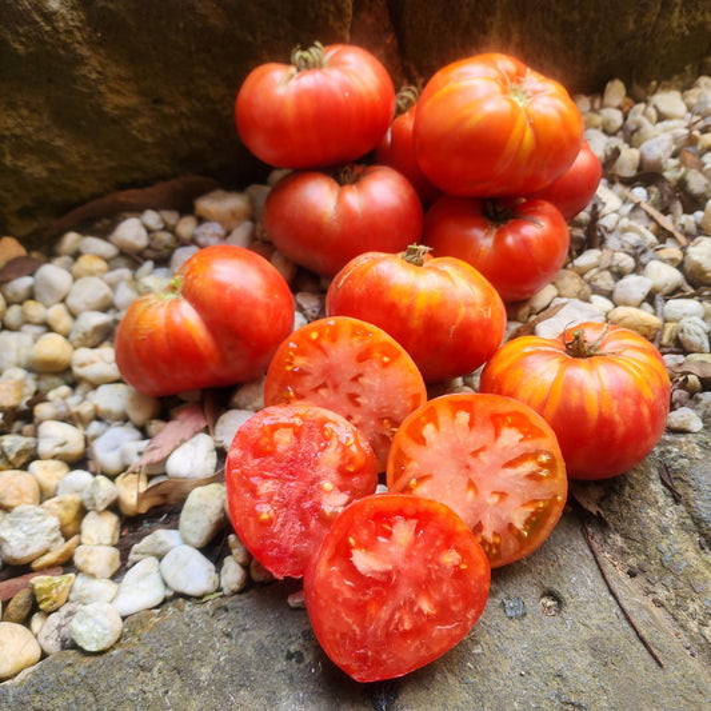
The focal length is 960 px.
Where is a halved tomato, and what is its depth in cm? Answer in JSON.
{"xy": [395, 586], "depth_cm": 39.7}
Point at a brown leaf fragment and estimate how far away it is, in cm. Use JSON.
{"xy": [172, 491], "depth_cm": 49.1}
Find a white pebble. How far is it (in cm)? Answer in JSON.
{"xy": [140, 587], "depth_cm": 44.8}
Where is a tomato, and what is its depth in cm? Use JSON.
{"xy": [588, 392], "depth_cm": 45.6}
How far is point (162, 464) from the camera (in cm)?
50.5
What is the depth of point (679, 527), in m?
0.459
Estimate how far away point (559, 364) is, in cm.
46.8
